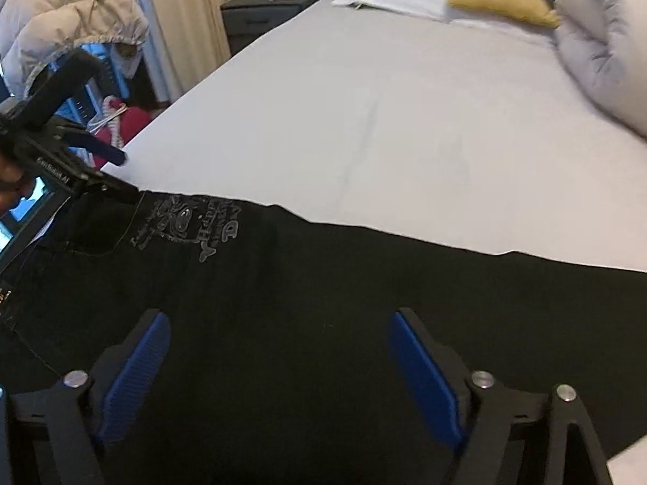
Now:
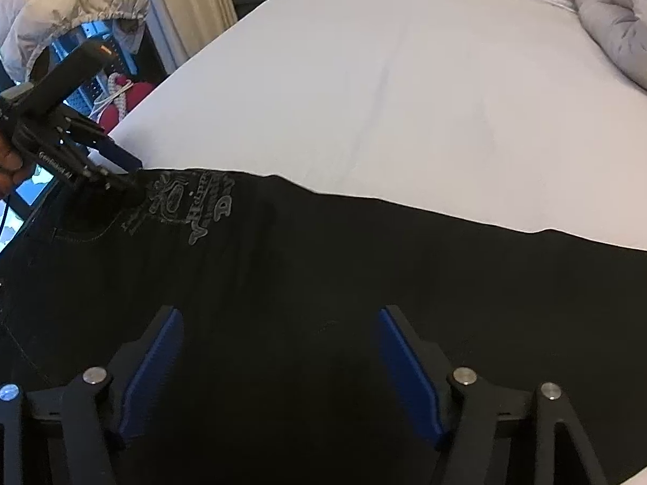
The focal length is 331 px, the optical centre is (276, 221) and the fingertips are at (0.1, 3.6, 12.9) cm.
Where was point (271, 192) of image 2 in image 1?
[274, 220]
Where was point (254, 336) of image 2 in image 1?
[259, 340]
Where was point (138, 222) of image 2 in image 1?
[147, 237]
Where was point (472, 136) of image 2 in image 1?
[449, 171]
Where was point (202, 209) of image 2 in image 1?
[211, 231]
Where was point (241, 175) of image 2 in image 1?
[246, 203]
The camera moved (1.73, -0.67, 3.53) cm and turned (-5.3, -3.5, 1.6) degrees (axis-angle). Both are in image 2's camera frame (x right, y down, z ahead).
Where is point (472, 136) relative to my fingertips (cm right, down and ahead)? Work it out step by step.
In image 1: (449, 171)
Lens distortion: too large to triangulate
Depth ~ 26.6 cm
Right of the camera ~ 18.6 cm
Down from the camera ~ -8.1 cm
Offset = (right, down, depth) - fingertips = (18.6, -8.1, 26.6) - (0.1, 3.6, 12.9) = (18.5, -11.7, 13.7) cm
Between the fingers? no
